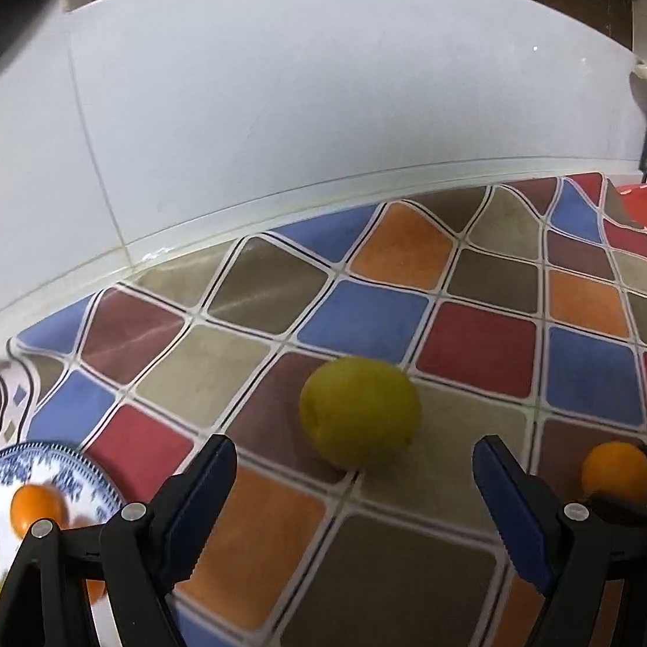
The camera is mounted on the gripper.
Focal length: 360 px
**Question:** In the photo, does the yellow-green round fruit at (359, 407) lie right or left of the blue-and-white plate at (94, 491)?
**Answer:** Right.

**Question:** Can you confirm whether the yellow-green round fruit at (359, 407) is narrower than 10 cm? (Y/N)
**Answer:** Y.

